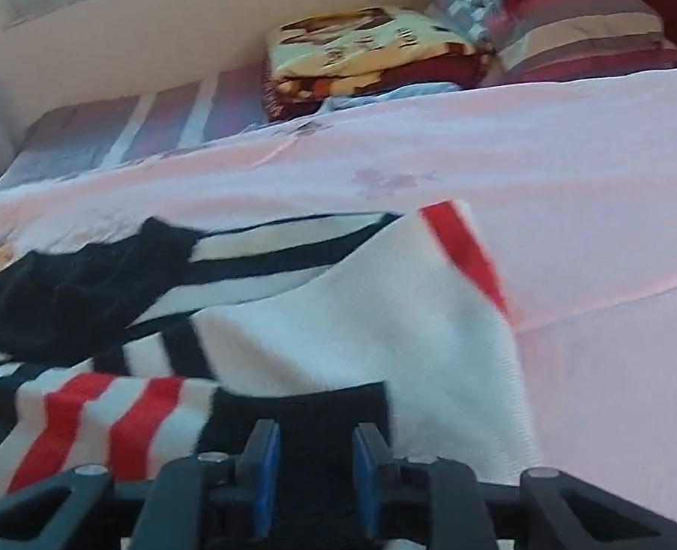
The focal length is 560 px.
depth to the striped pillow located at (575,19)	107 cm
shallower of point (572,122) and the black cuff located at (307,415)	the black cuff located at (307,415)
viewer distance to point (516,20)	112 cm
depth reading for the folded blanket located at (365,48)	122 cm
point (461,55) z-depth	118 cm
point (566,125) z-depth	40 cm
depth at point (162,531)	7 cm
point (237,167) z distance from camera	41 cm
